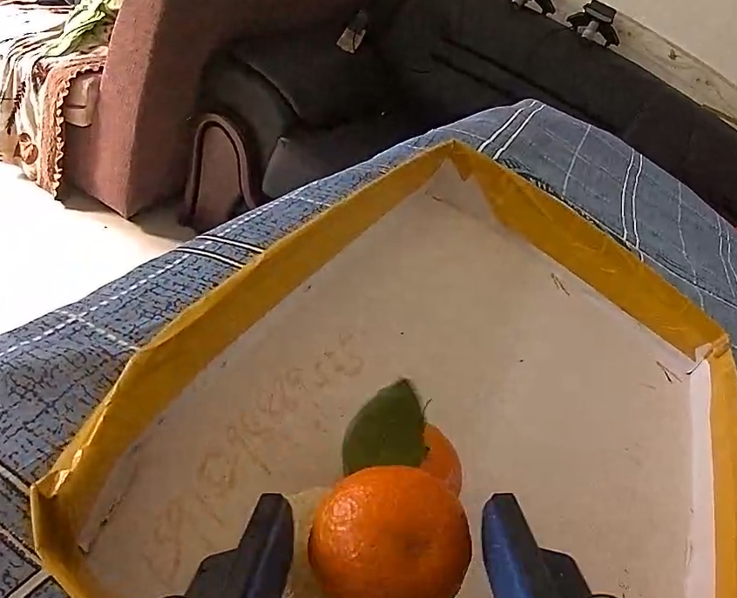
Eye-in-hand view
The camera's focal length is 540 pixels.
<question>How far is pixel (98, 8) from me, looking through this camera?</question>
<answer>1.427m</answer>
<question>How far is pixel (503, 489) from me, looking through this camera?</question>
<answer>0.196m</answer>
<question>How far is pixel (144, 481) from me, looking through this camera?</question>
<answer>0.148m</answer>
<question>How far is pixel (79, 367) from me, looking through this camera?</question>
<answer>0.164m</answer>
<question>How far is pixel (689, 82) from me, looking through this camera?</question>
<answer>1.414m</answer>
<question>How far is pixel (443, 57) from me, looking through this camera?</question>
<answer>1.482m</answer>
